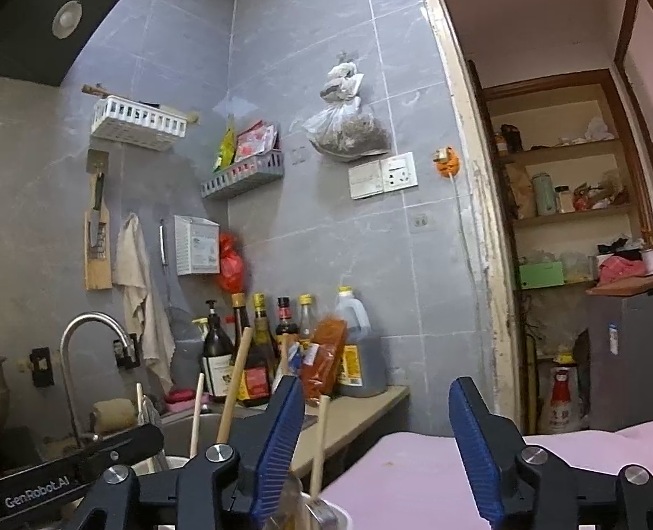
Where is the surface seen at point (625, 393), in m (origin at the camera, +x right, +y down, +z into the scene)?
(0.918, 0.389, 0.784)

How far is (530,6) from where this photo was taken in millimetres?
1337

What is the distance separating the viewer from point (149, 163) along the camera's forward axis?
91.2cm

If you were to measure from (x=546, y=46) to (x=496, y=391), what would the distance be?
2077mm

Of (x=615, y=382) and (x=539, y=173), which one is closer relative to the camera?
(x=615, y=382)

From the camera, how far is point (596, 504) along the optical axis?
5.2 centimetres

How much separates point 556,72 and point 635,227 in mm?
1014

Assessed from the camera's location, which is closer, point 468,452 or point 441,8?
point 468,452

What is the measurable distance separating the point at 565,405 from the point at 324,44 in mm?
1762

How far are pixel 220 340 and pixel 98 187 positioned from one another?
50.5cm

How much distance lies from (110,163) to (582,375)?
2.009 m

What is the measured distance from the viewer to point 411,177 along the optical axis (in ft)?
2.668

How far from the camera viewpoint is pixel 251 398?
2.621ft

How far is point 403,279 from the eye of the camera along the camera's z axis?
82.4 cm

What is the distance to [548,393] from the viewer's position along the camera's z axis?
143.8 cm

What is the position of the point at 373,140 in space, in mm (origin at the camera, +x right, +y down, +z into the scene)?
(106, -298, 822)

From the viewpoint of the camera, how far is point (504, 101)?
6.017 ft

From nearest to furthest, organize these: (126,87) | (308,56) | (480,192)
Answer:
(480,192) < (126,87) < (308,56)

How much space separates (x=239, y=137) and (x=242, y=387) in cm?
72.8

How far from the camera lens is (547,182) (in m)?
1.741

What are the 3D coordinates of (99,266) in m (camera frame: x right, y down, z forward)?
(-0.547, -0.007, 0.747)

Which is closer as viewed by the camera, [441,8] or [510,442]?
[510,442]

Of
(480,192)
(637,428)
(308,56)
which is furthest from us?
(308,56)
